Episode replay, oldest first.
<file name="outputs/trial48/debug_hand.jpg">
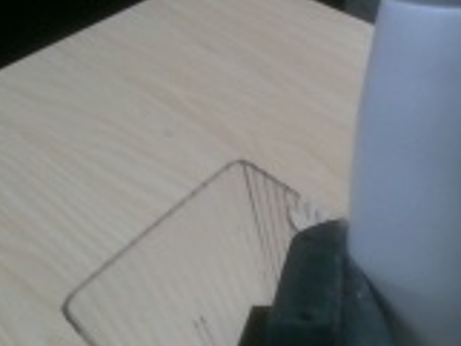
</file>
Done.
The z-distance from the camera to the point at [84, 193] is 44.5 centimeters.
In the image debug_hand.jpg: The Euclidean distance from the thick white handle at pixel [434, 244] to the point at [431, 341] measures 1.5 centimeters.
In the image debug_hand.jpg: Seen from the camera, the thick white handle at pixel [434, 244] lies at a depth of 8.0 centimeters.
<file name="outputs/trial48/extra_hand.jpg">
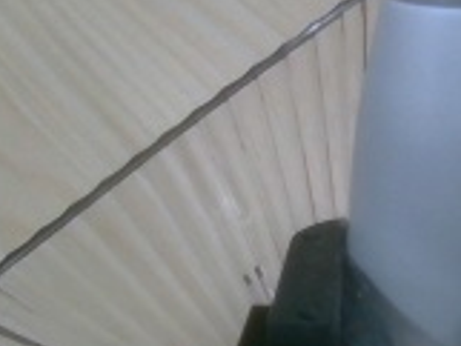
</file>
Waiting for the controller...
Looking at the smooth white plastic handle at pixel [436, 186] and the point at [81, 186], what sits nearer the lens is the smooth white plastic handle at pixel [436, 186].
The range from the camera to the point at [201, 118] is 24.1 centimeters.
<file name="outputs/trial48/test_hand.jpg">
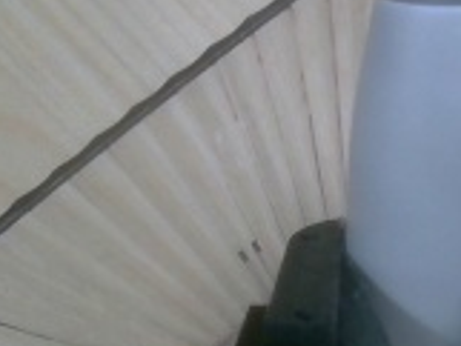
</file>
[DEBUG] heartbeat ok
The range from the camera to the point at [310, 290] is 7.9 centimeters.
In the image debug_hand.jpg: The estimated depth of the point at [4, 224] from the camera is 43.6 centimeters.
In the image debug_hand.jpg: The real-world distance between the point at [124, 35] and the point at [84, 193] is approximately 19.7 centimeters.
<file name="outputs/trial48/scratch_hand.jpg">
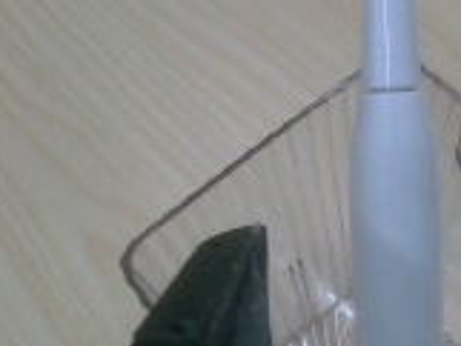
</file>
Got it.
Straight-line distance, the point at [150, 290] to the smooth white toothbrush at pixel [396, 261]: 6.1 centimeters.
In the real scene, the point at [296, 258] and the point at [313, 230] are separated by 1.2 centimeters, point to point.
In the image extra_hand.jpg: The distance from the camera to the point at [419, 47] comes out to 7.5 centimeters.
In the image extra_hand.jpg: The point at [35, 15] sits 27.7 centimeters from the camera.
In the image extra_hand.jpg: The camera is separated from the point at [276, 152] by 22.8 centimeters.
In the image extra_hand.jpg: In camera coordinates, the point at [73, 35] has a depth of 26.9 centimeters.
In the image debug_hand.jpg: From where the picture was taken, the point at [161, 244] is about 25.6 centimeters away.
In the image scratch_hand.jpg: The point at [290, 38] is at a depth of 33.4 centimeters.
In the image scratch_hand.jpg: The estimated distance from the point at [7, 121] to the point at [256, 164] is 20.2 centimeters.
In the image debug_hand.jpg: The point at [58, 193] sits 45.0 centimeters from the camera.
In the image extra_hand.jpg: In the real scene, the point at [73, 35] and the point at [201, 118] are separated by 6.7 centimeters, point to point.
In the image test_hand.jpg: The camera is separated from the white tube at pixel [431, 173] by 7.7 centimeters.
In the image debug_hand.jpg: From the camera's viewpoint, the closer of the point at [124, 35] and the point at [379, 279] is the point at [379, 279].
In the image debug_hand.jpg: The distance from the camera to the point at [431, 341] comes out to 8.3 centimeters.
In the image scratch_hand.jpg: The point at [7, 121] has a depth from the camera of 33.1 centimeters.
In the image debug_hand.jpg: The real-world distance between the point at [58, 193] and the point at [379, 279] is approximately 38.8 centimeters.
